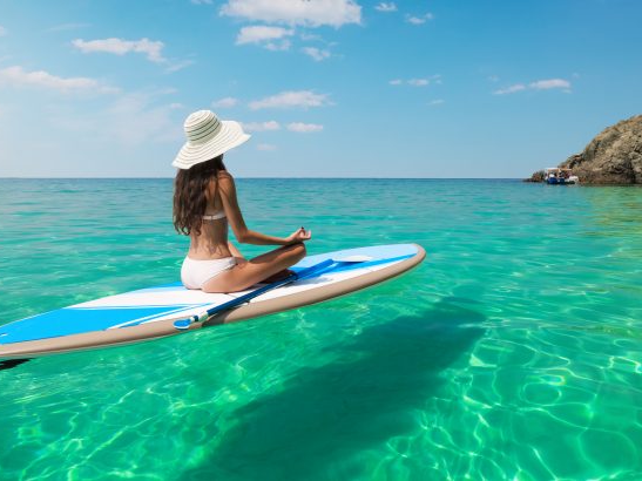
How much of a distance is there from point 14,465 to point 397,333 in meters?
4.08

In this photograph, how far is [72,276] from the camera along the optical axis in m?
8.63

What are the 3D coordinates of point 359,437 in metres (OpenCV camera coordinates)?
(0.31, 1.59, 3.59)

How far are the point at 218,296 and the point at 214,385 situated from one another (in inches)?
40.2

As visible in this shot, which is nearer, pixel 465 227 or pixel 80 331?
pixel 80 331

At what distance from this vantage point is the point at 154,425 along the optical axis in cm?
380

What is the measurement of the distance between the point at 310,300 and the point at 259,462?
4.71ft

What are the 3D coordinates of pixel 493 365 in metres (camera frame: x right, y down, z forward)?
(1.81, 1.32, 4.67)

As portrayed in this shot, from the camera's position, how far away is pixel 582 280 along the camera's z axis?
7.98 m

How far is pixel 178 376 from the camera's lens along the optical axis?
15.2ft

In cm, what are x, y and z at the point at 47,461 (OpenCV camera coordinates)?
(-208, 168, 335)

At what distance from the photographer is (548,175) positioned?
206 feet

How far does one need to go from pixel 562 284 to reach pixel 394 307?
330 centimetres

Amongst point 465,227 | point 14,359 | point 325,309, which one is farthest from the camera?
point 465,227

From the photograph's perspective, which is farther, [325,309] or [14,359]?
[325,309]

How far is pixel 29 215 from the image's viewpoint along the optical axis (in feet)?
67.4

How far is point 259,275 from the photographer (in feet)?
14.0

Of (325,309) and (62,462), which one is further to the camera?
(325,309)

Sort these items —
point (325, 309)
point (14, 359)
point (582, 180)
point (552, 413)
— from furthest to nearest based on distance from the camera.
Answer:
point (582, 180)
point (325, 309)
point (552, 413)
point (14, 359)

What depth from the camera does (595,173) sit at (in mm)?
60919

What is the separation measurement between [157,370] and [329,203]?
88.0ft

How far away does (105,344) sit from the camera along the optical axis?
10.8 feet

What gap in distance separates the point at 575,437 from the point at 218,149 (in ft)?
12.2
